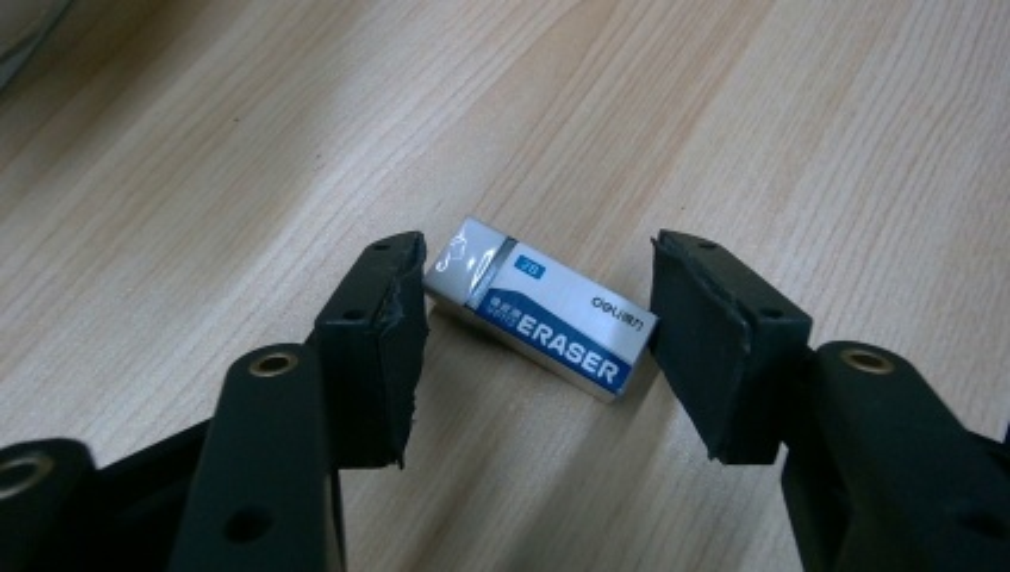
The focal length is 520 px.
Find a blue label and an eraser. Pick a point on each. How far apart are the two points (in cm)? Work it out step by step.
Blue label: at (510, 311), depth ≈ 9.7 cm
Eraser: at (572, 325), depth ≈ 9.5 cm
Gap in the image plane ≈ 1.2 cm
Depth gap = 9.7 - 9.5 = 0.2 cm
Total distance = √(gap in the image plane² + depth gap²) = √(1.2² + 0.2²) = 1.2 cm
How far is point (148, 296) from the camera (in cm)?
10.9
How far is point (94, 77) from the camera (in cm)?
12.8
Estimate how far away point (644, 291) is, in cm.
11.0
